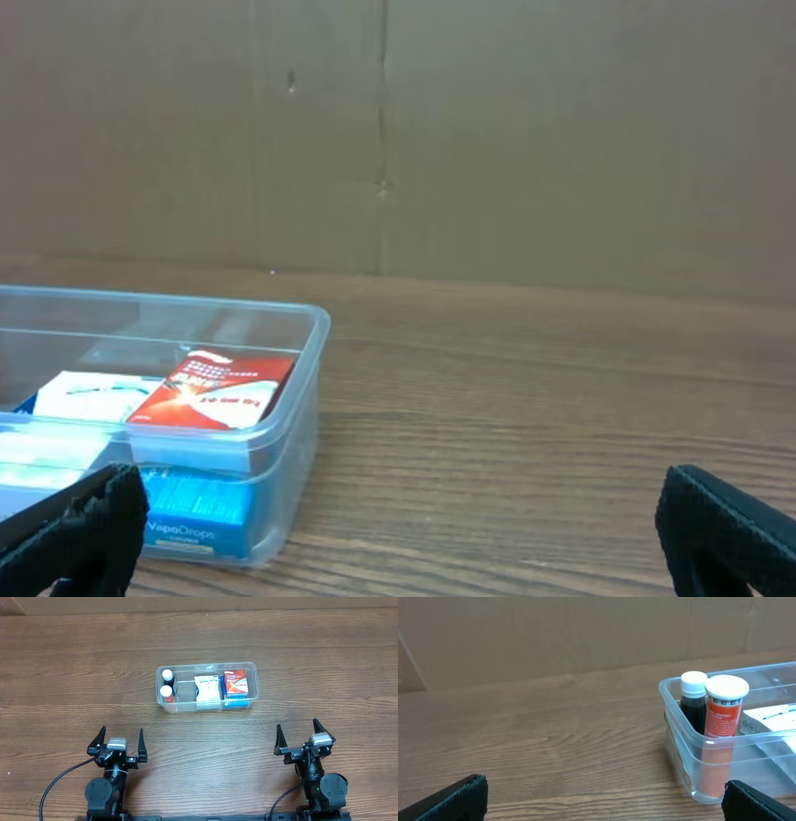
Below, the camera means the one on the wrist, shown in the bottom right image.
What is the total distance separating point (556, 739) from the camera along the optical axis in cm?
40.2

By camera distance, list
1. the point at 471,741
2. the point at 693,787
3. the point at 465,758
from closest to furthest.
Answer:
the point at 693,787 < the point at 465,758 < the point at 471,741

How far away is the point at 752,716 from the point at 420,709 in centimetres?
64.2

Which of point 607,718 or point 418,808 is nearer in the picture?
point 418,808

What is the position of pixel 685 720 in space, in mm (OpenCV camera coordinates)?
(87, 12, 241)

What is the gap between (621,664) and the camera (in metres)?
0.621

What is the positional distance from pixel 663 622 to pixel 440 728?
0.521 metres

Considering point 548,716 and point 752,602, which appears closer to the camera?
point 548,716

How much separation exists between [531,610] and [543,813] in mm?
437

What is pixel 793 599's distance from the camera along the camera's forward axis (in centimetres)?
54.8

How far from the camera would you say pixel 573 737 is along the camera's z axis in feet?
1.312

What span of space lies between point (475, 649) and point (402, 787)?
13.68 inches

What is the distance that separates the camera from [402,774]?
37.4 cm

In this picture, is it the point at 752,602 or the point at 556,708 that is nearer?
the point at 556,708

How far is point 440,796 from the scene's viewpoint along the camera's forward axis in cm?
7.5

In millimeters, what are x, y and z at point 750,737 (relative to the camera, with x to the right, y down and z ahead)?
(133, 24, 208)

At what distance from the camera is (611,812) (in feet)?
0.909

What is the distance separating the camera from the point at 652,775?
314mm

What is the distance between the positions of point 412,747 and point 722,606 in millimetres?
690

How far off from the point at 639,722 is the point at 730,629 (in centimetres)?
37.2

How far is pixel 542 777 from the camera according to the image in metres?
0.334

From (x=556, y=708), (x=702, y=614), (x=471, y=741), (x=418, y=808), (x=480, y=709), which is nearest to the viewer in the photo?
(x=418, y=808)

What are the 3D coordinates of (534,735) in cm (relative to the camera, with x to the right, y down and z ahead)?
(-10.4, 4.4, 41.7)
